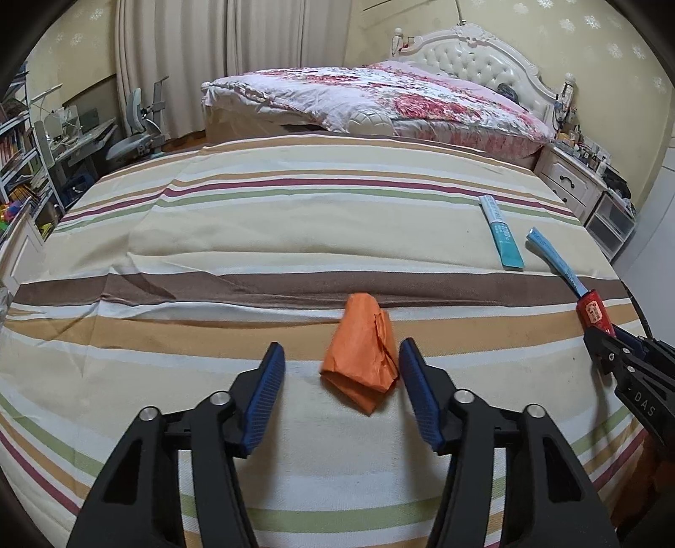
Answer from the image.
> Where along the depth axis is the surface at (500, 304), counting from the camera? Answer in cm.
I'd say 15.4 centimetres.
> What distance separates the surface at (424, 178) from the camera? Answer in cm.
25.6 centimetres from the camera.
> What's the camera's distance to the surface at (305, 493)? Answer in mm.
84 millimetres or so.
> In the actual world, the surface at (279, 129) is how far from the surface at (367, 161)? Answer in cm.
Just about 54.4 centimetres.
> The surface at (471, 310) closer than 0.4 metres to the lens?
Yes
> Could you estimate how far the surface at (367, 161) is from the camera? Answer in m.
Around 0.269 metres.
